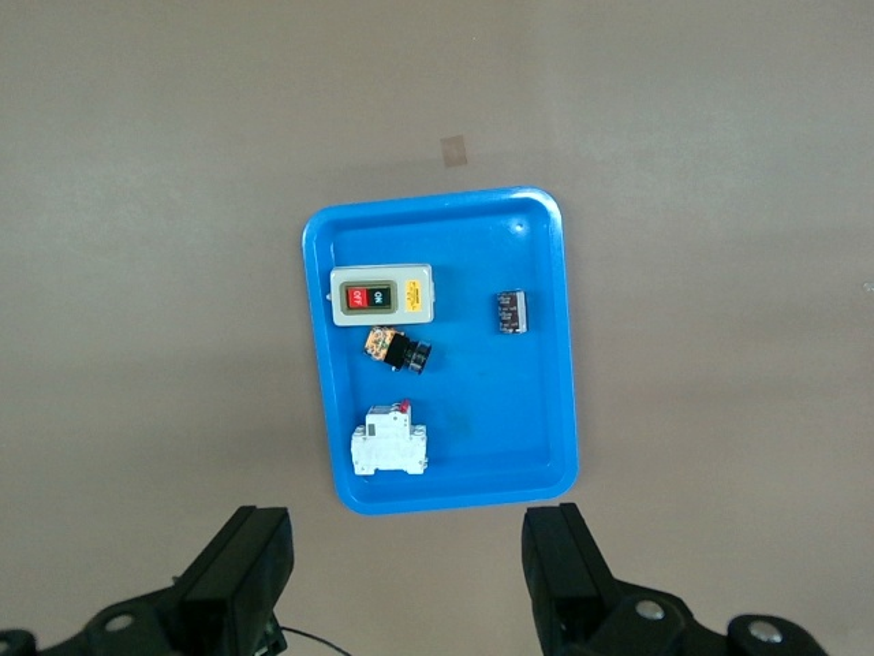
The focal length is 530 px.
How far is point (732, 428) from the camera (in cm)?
58.5
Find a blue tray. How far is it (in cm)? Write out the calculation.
Location: (493, 392)
Edges: (428, 197), (458, 506)
Span in pixels = sqrt((458 - 428)**2 + (506 - 197)**2) = 310 px
True span ~ 32.7 cm
Depth = focal length * true span / span in pixels = 530 * 32.7 / 310 = 55.9 cm
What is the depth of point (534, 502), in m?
0.600
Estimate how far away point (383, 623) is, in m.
0.627
